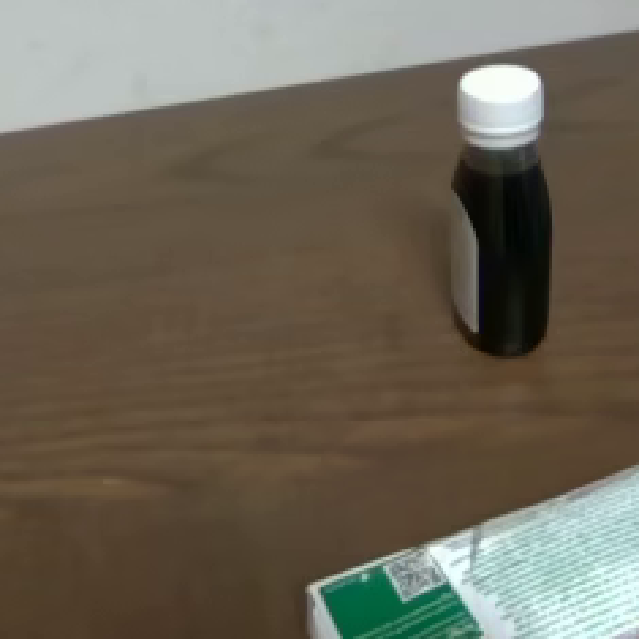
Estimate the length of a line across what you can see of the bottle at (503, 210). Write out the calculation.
Real span ≈ 3.5 cm
Endpoints: (452, 210), (547, 210)
Span in pixels = 547 - 452 = 95 px
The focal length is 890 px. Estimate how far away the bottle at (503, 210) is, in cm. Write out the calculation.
Depth = focal length × real span / span in pixels = 890 × 3.5 / 95 = 32.8 cm
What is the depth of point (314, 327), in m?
0.393
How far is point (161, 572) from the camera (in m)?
0.296
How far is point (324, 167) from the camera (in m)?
0.512
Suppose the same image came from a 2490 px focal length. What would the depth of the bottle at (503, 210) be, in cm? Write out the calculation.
Depth = focal length × real span / span in pixels = 2490 × 3.5 / 95 = 91.7 cm
